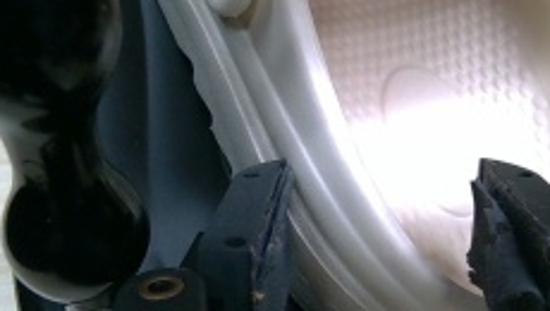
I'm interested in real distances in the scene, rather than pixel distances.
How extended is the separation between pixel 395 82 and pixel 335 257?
68 mm

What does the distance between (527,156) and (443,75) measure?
35 mm

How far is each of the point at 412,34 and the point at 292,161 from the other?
7.8 centimetres

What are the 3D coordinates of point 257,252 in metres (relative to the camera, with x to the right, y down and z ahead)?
(-0.002, 0.014, 0.074)

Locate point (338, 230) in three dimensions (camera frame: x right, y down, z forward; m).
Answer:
(0.013, 0.015, 0.105)

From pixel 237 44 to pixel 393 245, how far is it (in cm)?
6.1

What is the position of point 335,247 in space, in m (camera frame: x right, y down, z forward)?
(0.013, 0.019, 0.108)

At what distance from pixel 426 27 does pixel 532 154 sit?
51 mm

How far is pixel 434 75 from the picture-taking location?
6.16 inches

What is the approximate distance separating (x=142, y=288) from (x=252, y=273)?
14 millimetres

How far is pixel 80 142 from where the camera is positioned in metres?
0.05

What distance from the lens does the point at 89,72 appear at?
1.85 inches

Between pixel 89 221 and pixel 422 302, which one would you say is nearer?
pixel 89 221

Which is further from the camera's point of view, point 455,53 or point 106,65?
point 455,53

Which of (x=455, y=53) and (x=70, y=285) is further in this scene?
(x=455, y=53)

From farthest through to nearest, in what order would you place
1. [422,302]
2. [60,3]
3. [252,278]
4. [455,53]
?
[455,53], [422,302], [252,278], [60,3]

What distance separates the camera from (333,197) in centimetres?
10.5

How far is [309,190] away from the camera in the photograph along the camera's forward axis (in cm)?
10.1

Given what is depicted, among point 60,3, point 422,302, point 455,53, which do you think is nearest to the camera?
point 60,3

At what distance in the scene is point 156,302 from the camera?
6.7 centimetres

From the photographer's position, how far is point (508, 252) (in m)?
0.08

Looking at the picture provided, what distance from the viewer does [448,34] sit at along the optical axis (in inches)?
6.21

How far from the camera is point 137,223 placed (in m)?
0.07
